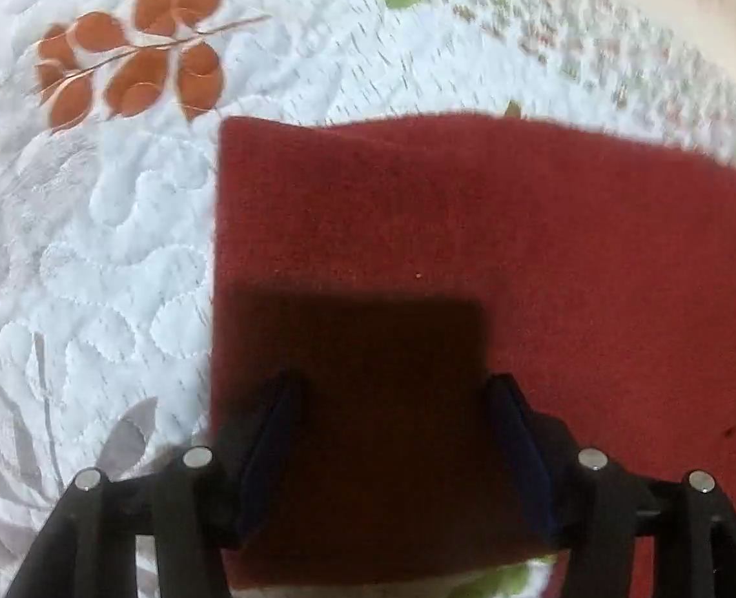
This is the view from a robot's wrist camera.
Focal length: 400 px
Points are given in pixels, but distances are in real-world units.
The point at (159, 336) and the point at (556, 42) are 26.8 centimetres apart.
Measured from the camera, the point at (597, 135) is 17.0 centimetres away.
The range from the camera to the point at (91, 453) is 11.1 centimetres.
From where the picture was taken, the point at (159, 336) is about 12.5 centimetres away.
